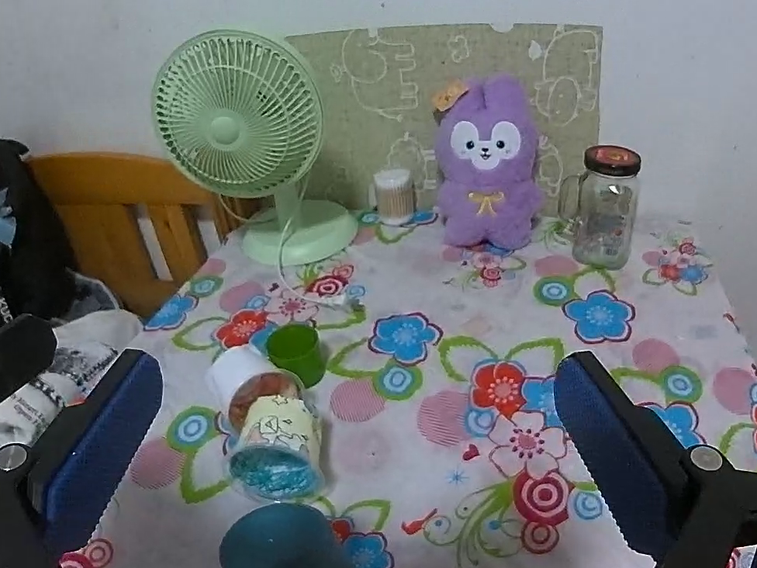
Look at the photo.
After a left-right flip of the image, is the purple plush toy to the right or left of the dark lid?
Right.

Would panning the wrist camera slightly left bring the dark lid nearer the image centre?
No.

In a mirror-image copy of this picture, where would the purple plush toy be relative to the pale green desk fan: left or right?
Left.

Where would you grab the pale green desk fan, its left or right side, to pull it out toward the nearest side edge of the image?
Left.

